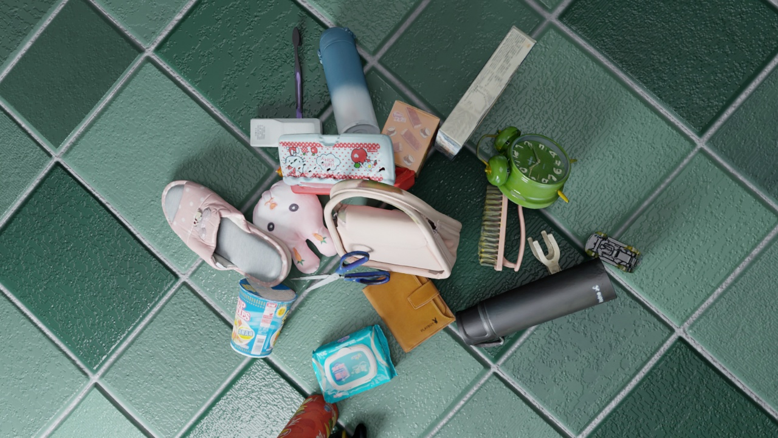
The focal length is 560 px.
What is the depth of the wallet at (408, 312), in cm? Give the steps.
Edge pixels: (390, 273), (432, 335)
True size across the line of sight ≈ 12.6 cm
Size in pixels = √((432 − 390)² + (335 − 273)²) = 75 px
Depth = focal length × true size / size in pixels = 560 × 12.6 / 75 = 94.1 cm
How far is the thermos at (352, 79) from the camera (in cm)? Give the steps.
Edge pixels: (333, 27), (359, 133)
True size across the line of sight ≈ 17.6 cm
Size in pixels = √((359 − 333)² + (133 − 27)²) = 109 px
Depth = focal length × true size / size in pixels = 560 × 17.6 / 109 = 90.4 cm
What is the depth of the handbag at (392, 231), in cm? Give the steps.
Edge pixels: (323, 211), (458, 245)
True size across the line of sight ≈ 20.7 cm
Size in pixels = √((458 − 323)² + (245 − 211)²) = 139 px
Depth = focal length × true size / size in pixels = 560 × 20.7 / 139 = 83.4 cm
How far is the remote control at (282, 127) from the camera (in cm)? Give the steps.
Edge pixels: (250, 132), (322, 132)
True size across the line of sight ≈ 12.3 cm
Size in pixels = 322 − 250 = 72 px
Depth = focal length × true size / size in pixels = 560 × 12.3 / 72 = 95.7 cm
